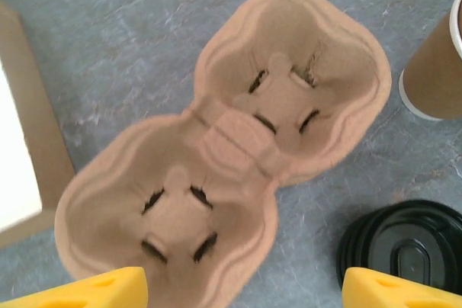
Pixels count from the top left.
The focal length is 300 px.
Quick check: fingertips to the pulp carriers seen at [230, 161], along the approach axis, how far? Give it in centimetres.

roughly 8.3 cm

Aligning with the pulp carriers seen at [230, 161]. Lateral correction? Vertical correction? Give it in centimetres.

0.8 cm to the left / 0.3 cm up

